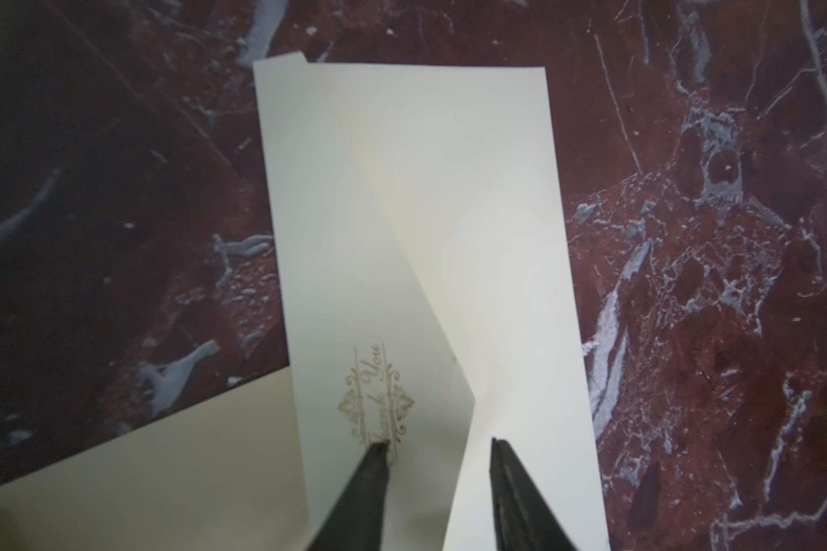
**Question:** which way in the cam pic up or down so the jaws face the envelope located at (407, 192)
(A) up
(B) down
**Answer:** (A)

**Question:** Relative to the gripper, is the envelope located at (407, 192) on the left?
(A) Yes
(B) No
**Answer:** (A)

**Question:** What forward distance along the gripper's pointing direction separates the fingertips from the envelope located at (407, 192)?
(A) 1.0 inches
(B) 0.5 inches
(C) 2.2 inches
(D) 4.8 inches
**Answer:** (C)

